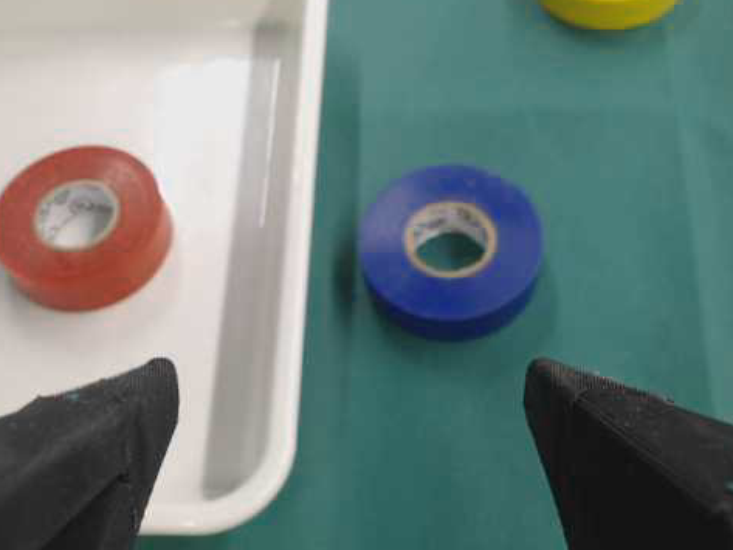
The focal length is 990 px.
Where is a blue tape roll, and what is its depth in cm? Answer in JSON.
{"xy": [467, 304], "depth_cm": 38.7}
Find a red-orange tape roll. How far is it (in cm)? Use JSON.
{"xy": [81, 226], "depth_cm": 43.5}
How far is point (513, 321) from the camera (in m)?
0.402
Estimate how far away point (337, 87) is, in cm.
46.9
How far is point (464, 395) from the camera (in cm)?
38.8
